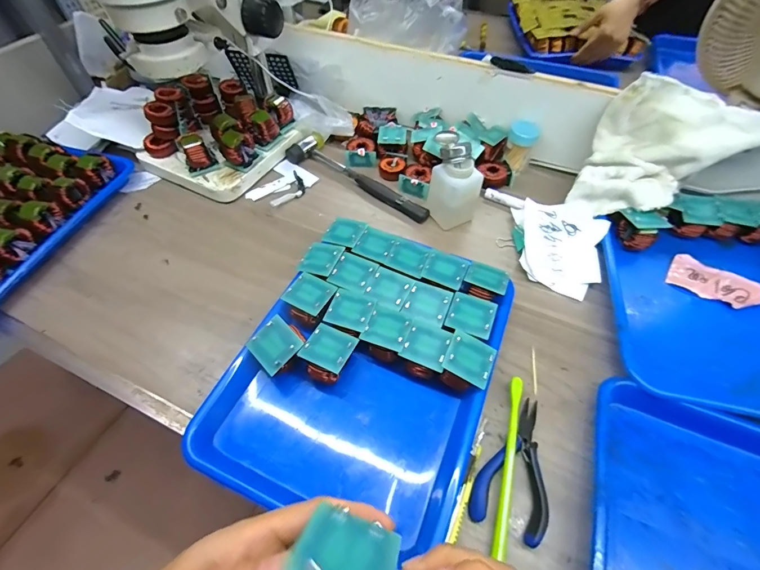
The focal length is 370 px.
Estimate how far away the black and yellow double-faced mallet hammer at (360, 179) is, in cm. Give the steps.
Opposite edges: (291, 145), (429, 211)
Actual size across the view ≈ 24.2 cm
Size in pixels = √((429 - 291)² + (211 - 145)²) = 153 px
Distance from the camera = focal length · actual size / size in pixels = 370 · 24.2 / 153 = 58.5 cm
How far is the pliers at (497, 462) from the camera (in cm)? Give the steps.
Opposite edges: (529, 397), (473, 522)
Actual size across the view ≈ 12.8 cm
Size in pixels = √((529 - 473)² + (522 - 397)²) = 137 px
Distance from the camera = focal length · actual size / size in pixels = 370 · 12.8 / 137 = 34.6 cm
